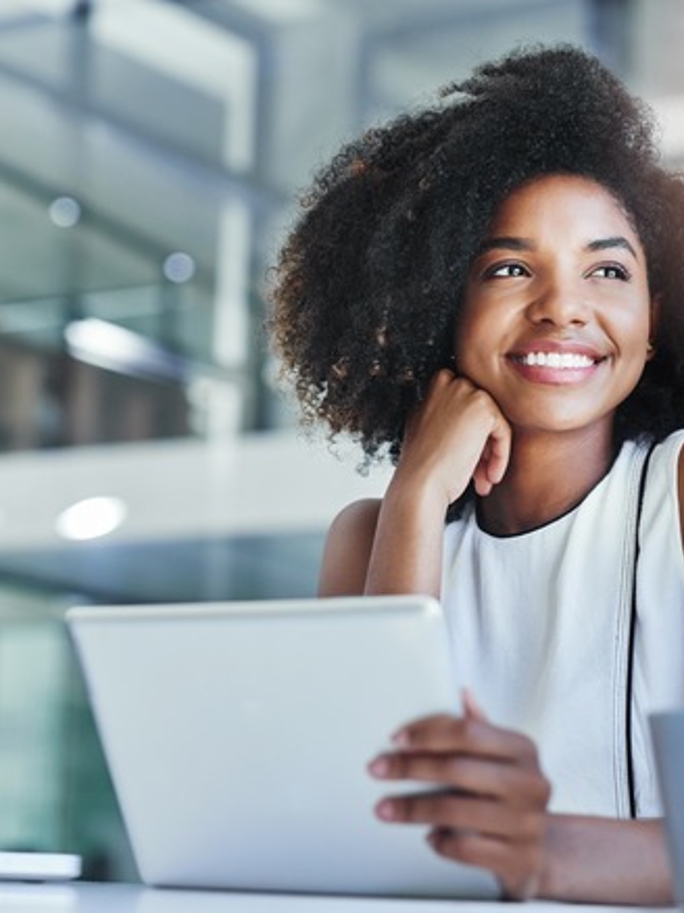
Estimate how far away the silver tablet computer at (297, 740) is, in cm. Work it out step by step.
Endpoints: (67, 613), (498, 897)
Physical size ≈ 29.8 cm
Size in the image = √((498 - 67)² + (897 - 613)²) = 516 px
Focal length ≈ 1830 px
Depth = focal length · physical size / size in the image = 1830 · 29.8 / 516 = 105.7 cm
